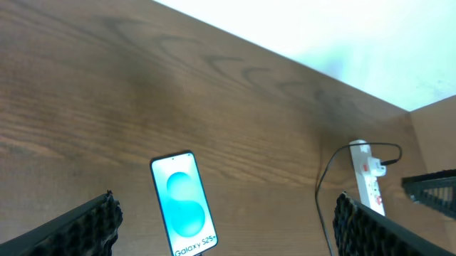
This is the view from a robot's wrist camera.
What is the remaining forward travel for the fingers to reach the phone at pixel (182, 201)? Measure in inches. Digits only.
8.2
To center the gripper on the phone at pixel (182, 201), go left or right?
left
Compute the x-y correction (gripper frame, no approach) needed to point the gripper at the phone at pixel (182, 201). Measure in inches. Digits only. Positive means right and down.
(-2.9, 7.7)
